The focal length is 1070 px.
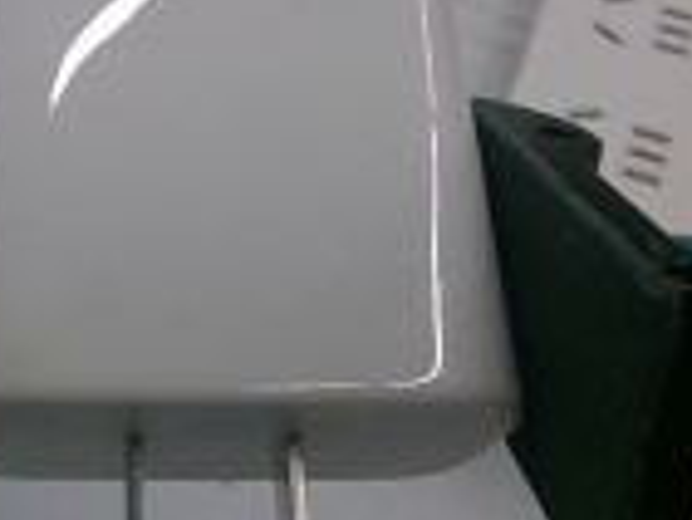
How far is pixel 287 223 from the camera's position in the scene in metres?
0.089

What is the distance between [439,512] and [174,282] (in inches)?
5.84

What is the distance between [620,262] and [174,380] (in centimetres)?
3.3

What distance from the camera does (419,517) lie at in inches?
8.74

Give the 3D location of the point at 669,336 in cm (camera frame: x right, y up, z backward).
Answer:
(2.0, -0.5, -7.6)

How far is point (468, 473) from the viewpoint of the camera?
230 mm

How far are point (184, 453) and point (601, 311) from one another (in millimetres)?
35

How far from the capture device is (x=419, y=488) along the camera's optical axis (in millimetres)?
226

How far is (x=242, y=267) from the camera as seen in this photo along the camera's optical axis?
8.7 cm

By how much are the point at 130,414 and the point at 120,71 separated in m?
0.029

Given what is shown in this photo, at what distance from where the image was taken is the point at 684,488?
82mm

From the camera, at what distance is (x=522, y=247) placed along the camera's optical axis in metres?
0.093

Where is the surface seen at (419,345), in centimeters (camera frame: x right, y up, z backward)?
(0.5, -0.7, -8.7)

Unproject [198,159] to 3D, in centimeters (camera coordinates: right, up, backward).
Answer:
(-1.2, 0.8, -8.9)

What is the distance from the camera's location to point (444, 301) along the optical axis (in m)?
0.089

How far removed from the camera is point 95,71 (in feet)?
0.294

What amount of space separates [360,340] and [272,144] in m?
0.018
